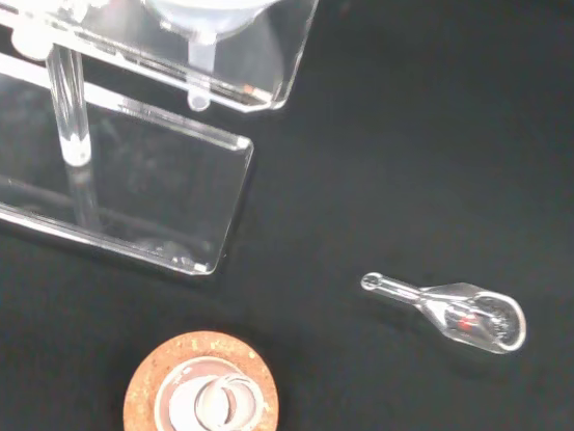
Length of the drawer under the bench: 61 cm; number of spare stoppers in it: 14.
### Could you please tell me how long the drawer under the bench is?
61 cm

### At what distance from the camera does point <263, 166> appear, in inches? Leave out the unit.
16.4

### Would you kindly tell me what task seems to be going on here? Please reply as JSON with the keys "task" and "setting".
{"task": "handling or arranging laboratory glassware", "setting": "dark tabletop"}

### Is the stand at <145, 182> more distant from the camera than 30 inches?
No.

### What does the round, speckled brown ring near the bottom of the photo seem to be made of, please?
It seems to be made of cork.

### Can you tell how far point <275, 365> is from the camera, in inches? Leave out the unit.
14.7

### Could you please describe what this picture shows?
A dark tabletop holds a clear plastic stand with labware in it, a round brownish ring with pale, circular items in its middle, and a small clear flask lying on its side.

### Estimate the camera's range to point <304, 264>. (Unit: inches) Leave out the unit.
15.7

